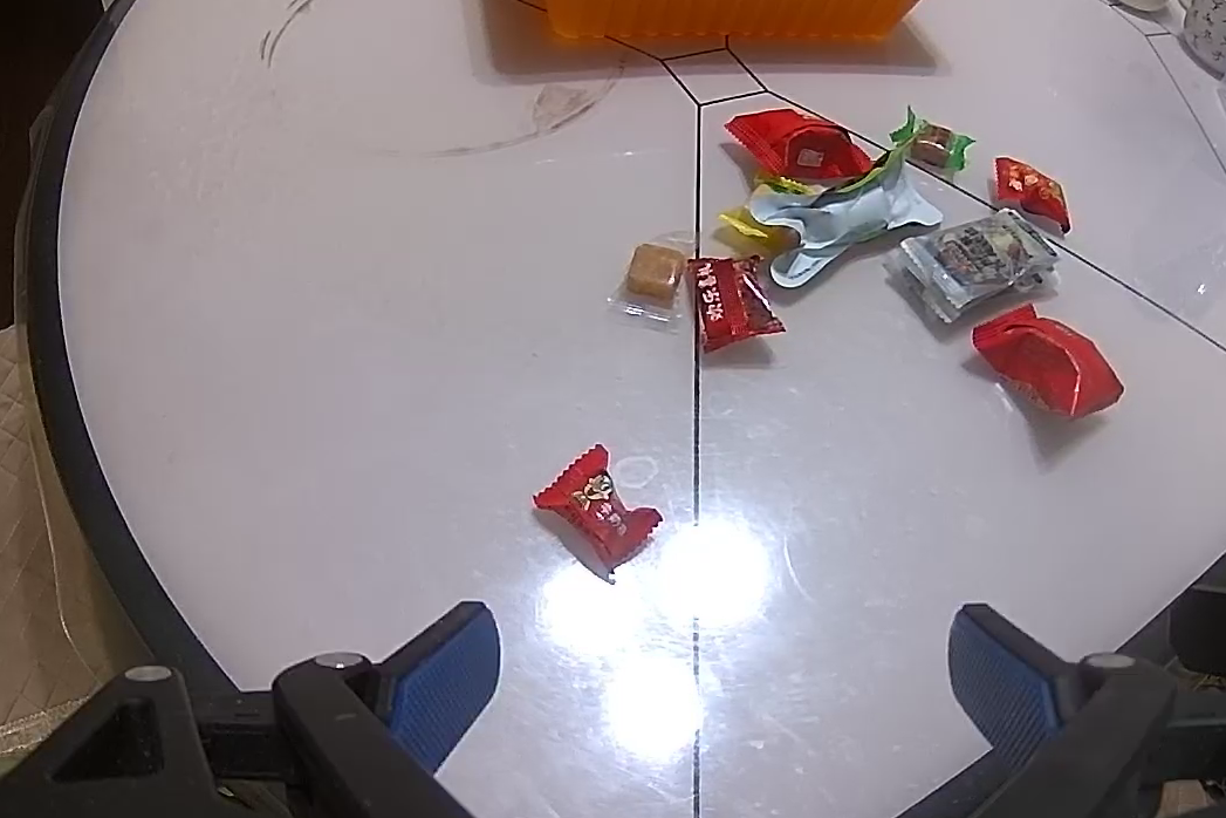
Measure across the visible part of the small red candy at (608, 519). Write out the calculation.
True span ≈ 3.8 cm
Edge pixels: (566, 471), (636, 551)
Apparent span = √((636 − 566)² + (551 − 471)²) = 106 px
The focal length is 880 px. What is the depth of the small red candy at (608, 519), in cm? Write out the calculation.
Depth = focal length × true span ÷ apparent span = 880 × 3.8 ÷ 106 = 31.5 cm
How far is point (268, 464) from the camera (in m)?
0.300
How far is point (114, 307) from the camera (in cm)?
32.0
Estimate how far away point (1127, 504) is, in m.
0.366
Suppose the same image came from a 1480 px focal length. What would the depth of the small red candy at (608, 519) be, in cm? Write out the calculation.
Depth = focal length × true span ÷ apparent span = 1480 × 3.8 ÷ 106 = 53.1 cm
